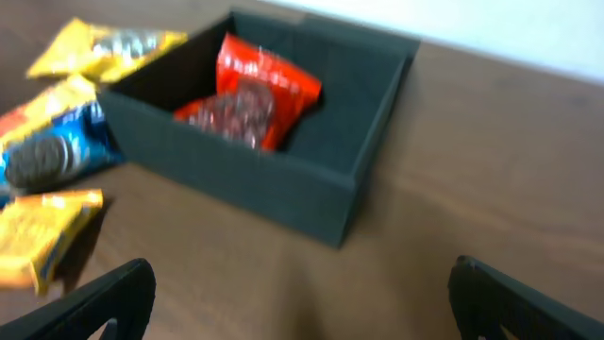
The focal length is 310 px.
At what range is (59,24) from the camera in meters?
0.467

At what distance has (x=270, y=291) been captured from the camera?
0.673ft

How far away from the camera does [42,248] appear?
0.623ft

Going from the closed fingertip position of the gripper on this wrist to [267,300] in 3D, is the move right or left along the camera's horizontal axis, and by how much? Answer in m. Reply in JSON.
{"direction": "left", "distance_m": 0.021}

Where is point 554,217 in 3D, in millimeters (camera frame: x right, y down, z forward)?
(218, 42, 259)

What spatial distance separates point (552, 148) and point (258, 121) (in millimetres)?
312

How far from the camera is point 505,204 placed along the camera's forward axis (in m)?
0.268

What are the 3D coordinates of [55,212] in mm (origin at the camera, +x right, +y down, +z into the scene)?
(-171, 31, 213)

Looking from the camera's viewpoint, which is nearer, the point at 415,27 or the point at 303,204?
the point at 303,204

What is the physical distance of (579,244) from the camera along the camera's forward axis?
0.243m

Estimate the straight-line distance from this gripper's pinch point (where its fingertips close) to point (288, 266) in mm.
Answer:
128

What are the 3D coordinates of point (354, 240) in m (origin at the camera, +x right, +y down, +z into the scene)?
(0.042, 0.055, 0.235)

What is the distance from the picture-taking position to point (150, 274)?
9.4 centimetres

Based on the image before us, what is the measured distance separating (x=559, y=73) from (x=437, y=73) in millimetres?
189

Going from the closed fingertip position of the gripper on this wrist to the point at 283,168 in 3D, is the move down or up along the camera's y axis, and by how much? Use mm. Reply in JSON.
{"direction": "up", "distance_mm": 35}

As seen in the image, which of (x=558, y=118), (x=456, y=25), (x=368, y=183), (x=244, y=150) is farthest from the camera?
(x=456, y=25)

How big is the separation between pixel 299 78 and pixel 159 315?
240 millimetres

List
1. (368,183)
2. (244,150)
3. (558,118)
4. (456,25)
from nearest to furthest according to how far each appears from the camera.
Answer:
(244,150) < (368,183) < (558,118) < (456,25)

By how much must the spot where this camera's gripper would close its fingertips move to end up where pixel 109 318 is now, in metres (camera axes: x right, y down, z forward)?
(-0.047, 0.002, -0.020)

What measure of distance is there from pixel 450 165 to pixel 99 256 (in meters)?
0.308

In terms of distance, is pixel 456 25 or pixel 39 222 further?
pixel 456 25

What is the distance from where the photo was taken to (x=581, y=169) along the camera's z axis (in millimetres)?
303

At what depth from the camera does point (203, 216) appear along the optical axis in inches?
9.58

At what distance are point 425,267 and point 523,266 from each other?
2.98 inches

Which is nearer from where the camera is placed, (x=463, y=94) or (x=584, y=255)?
(x=584, y=255)

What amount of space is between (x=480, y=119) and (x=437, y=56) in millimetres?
154

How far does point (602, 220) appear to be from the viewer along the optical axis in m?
0.260
